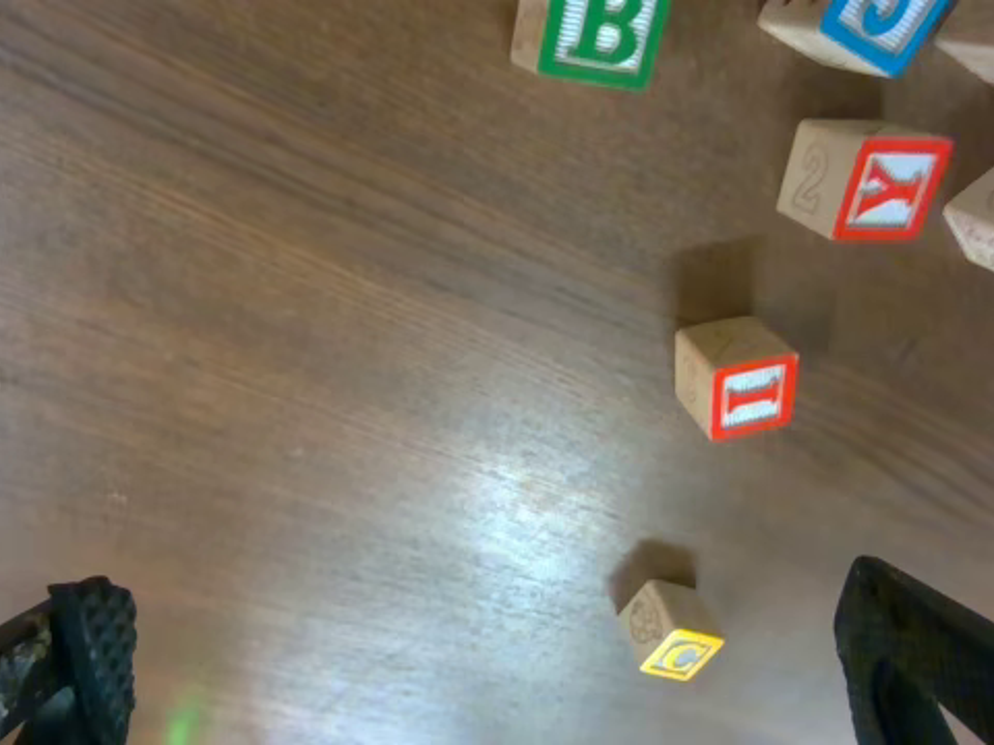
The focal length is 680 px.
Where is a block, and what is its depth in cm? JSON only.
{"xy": [866, 166], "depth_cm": 19.3}
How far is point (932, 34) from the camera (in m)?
0.207
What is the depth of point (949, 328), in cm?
26.7
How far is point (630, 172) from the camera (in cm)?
21.6
